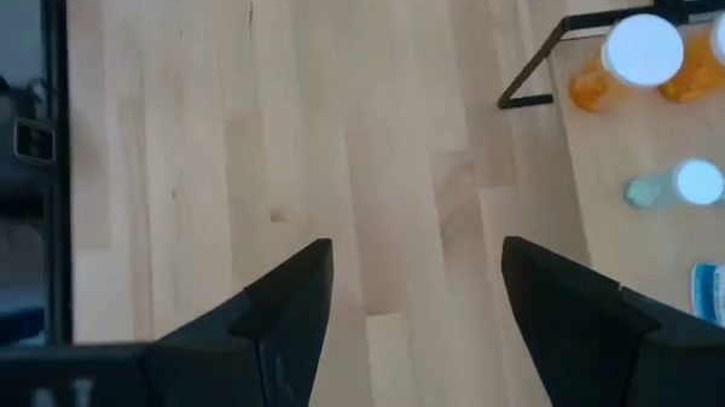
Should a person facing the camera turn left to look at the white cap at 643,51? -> Yes
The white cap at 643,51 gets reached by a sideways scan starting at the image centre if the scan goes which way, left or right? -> Right
